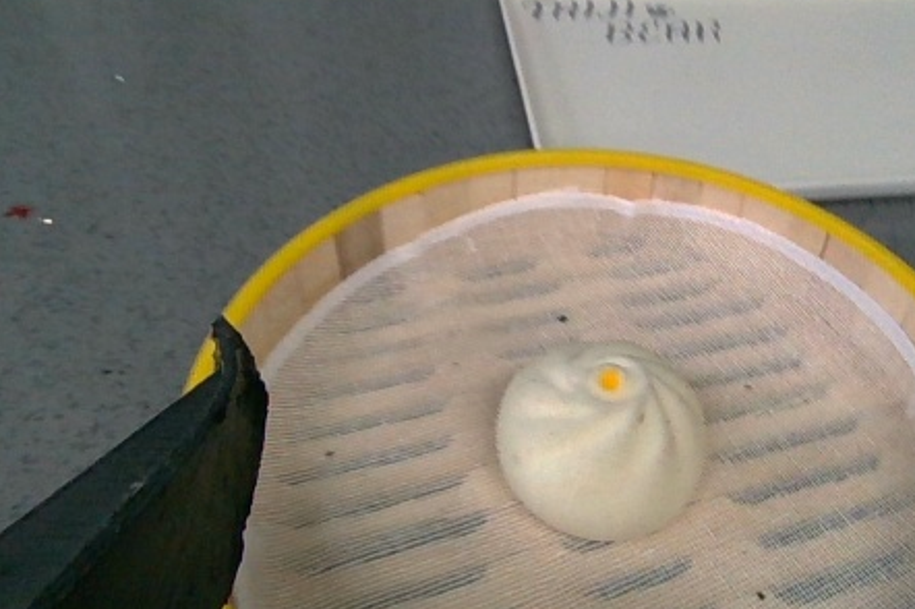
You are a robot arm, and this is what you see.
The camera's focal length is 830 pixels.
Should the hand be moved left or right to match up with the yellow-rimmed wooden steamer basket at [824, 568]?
Right
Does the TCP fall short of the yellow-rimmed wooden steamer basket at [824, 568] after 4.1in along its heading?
No
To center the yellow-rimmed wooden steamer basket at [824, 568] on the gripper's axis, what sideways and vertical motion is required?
2.7in to the right and 4.6in down
